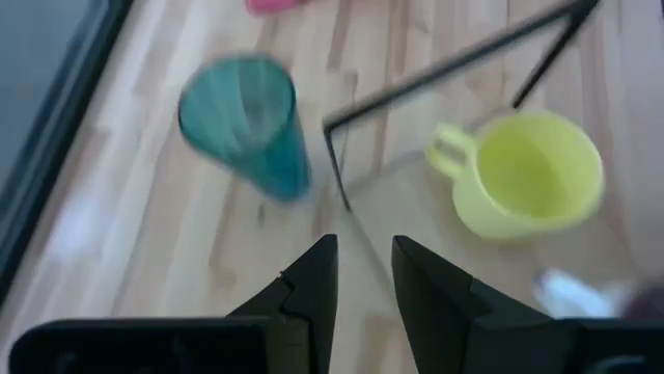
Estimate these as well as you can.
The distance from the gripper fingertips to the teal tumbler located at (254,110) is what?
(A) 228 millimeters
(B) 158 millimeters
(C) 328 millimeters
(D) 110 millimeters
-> A
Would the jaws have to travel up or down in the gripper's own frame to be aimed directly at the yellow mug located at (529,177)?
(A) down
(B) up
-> A
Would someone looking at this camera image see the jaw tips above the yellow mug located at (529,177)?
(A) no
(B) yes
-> A
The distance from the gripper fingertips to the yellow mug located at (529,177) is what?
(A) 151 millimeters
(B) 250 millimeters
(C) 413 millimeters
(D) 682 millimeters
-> B
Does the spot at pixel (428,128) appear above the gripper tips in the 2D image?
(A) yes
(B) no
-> A
